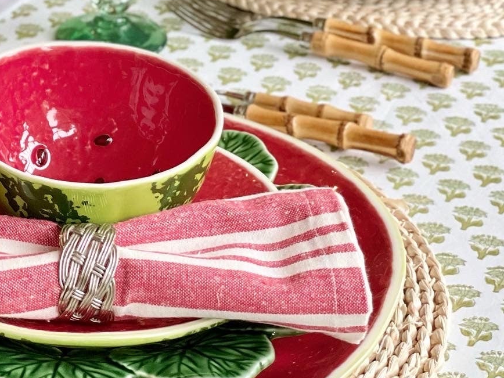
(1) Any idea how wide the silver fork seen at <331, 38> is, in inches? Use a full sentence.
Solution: A gripper closing on the silver fork seen at <331, 38> needs an opening of about 1 in.
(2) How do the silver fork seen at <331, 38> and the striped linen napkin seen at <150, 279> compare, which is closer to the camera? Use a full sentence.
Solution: When the silver fork seen at <331, 38> and the striped linen napkin seen at <150, 279> are compared by distance to the camera, the closer is the striped linen napkin.
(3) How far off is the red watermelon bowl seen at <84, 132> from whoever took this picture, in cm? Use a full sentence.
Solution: The camera is separated from the red watermelon bowl seen at <84, 132> by 117 cm.
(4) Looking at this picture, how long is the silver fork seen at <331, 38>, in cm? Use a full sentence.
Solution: The longest side of the silver fork seen at <331, 38> is approximately 21 cm.
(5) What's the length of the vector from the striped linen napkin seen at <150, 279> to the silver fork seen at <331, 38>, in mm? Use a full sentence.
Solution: The straight-line distance between the striped linen napkin seen at <150, 279> and the silver fork seen at <331, 38> is 377 mm.
